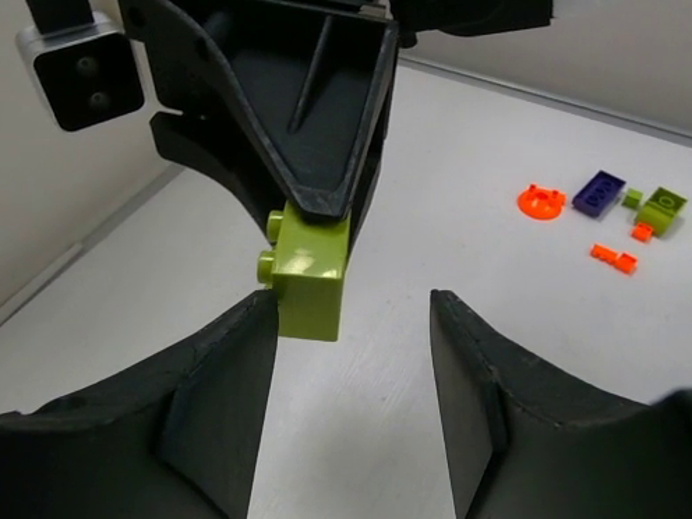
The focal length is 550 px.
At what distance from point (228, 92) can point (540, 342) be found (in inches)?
14.58

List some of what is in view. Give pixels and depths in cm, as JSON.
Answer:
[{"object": "purple-blue plate", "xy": [600, 191], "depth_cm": 56.2}, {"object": "small green brick", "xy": [663, 211], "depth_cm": 52.9}]

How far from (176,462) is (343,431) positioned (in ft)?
1.158

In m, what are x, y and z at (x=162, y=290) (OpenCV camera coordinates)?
(-0.168, 0.028, 0.508)

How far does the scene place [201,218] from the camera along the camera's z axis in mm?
569

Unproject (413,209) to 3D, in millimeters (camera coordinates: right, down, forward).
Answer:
(71, -52, 568)

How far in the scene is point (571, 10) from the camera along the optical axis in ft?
0.772

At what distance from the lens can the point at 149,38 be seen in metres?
0.199

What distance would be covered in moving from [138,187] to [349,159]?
507 mm

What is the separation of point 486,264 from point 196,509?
18.13 inches

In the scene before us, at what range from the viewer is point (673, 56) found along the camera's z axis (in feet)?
2.099

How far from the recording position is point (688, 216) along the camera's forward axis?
1.812ft

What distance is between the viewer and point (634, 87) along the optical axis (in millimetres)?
687

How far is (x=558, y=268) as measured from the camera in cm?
51.2

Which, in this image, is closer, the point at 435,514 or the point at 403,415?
the point at 435,514

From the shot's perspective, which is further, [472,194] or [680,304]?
[472,194]

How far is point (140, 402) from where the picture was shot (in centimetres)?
7.6

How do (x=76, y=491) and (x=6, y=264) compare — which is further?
(x=6, y=264)
